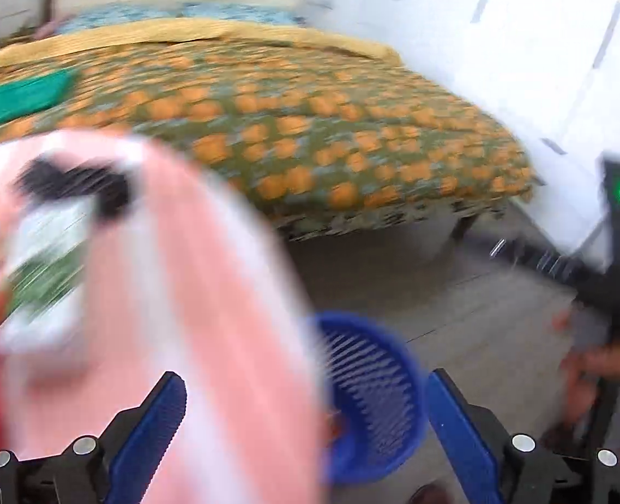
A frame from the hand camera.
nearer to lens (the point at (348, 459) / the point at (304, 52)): point at (348, 459)
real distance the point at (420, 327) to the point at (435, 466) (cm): 39.3
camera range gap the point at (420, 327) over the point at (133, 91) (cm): 44.4
